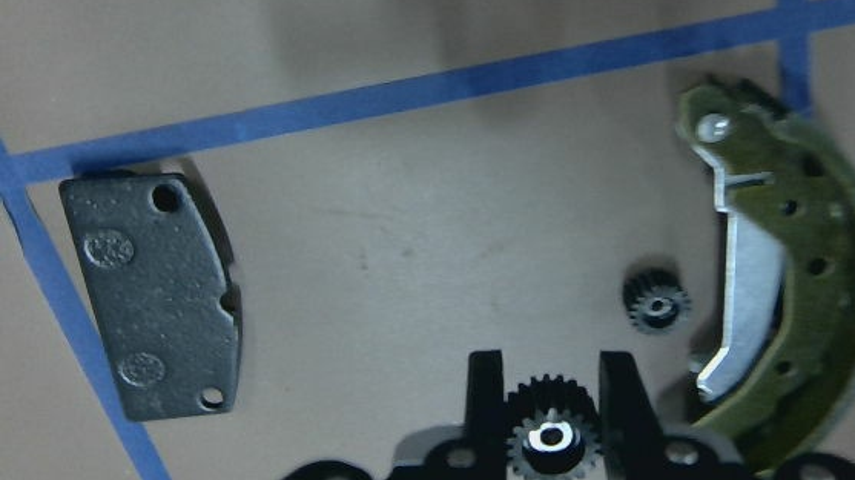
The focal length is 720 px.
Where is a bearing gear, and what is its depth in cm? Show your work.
Pixel: (656, 302)
Opposite edges: (627, 315), (681, 288)
Size in pixels = sqrt((681 - 627)^2 + (315 - 288)^2) = 60 px
Actual size ≈ 1.8 cm
Depth = focal length * actual size / size in pixels = 720 * 1.8 / 60 = 21.6 cm
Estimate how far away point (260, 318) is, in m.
0.213
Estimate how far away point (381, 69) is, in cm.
18.8
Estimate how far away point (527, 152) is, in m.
0.200
